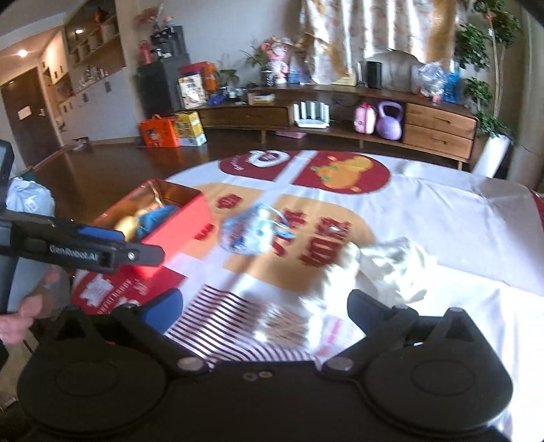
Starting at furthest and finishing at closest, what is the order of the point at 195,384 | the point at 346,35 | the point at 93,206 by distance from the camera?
the point at 93,206
the point at 346,35
the point at 195,384

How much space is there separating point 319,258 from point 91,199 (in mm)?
2137

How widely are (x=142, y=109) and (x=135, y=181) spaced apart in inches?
47.34

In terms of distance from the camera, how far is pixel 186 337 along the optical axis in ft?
0.968

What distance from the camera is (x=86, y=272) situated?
1.346 ft

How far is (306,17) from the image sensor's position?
1.296 meters

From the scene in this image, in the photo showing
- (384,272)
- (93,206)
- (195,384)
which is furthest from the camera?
(93,206)

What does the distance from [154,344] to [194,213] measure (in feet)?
1.281

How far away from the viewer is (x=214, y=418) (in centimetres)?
3.9

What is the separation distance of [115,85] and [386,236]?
3.245 meters

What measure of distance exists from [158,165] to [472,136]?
242.7 cm

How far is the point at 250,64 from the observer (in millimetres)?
1870

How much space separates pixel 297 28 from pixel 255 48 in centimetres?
42.0

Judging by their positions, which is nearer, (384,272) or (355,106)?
(384,272)

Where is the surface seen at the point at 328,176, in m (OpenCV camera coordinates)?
(0.144, -0.128, 0.565)

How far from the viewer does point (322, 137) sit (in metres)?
1.981

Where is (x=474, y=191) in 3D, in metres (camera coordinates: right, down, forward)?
(0.514, -0.101, 0.464)

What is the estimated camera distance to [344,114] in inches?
70.46

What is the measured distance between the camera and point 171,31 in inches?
70.22

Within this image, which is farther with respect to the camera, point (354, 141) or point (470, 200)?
point (354, 141)

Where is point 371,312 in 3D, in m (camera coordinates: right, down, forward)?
(0.046, 0.035, 0.100)

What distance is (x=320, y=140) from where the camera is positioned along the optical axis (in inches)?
76.21

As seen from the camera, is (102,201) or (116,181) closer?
(102,201)
